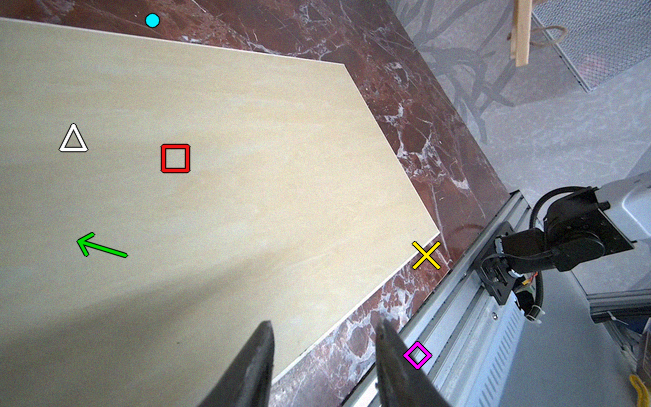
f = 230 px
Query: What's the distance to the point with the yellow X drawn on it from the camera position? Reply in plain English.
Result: Close to 31 centimeters.
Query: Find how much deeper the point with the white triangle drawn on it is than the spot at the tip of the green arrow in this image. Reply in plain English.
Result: Roughly 2 centimeters farther from the camera.
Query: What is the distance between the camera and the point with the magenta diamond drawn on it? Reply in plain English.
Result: Close to 24 centimeters.
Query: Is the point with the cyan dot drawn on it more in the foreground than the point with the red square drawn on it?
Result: no
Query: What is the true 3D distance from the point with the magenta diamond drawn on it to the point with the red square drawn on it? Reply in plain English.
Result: Approximately 29 centimeters.
